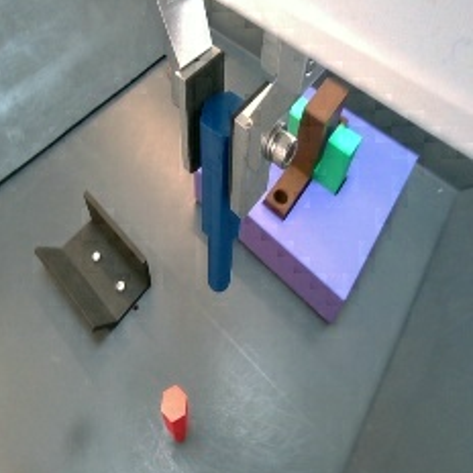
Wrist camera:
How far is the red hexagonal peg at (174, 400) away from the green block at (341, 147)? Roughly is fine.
11 in
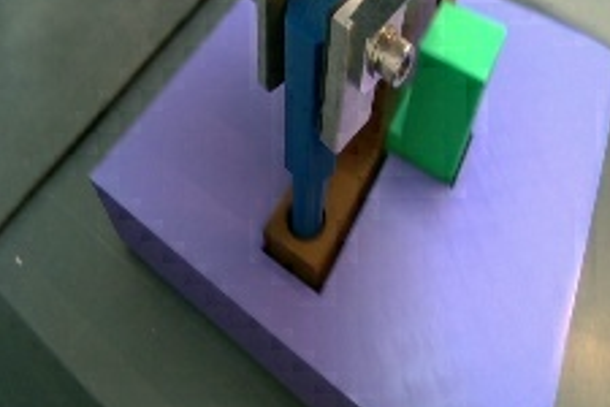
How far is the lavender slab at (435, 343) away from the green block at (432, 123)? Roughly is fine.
3 in
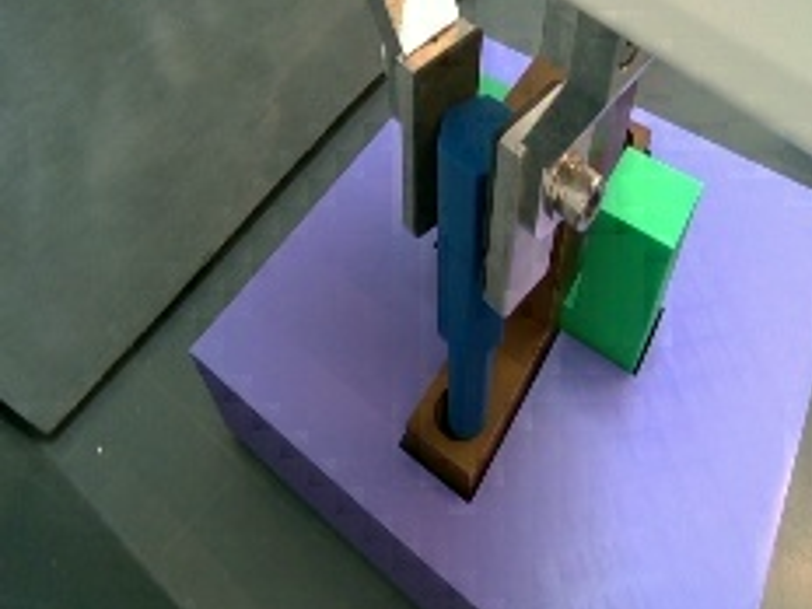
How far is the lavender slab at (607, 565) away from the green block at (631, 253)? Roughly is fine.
3 in
